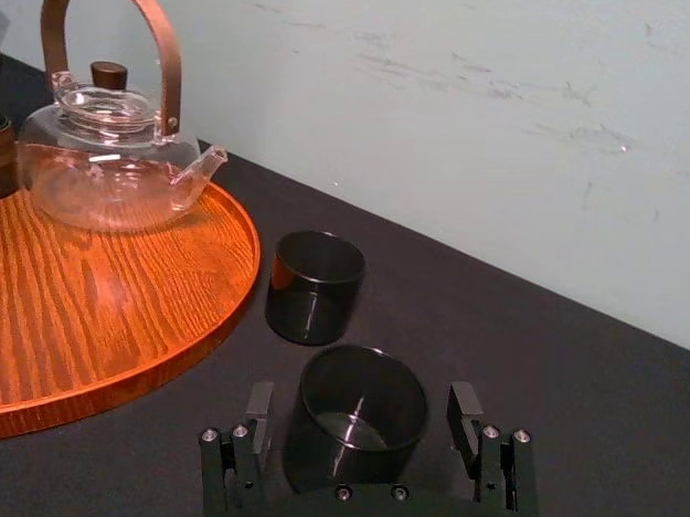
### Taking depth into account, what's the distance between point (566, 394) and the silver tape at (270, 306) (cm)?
not found

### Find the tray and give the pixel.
(103, 315)

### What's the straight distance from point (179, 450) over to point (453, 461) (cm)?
15.7

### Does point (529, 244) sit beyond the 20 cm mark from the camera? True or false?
true

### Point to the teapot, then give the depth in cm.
(114, 159), 33.7 cm

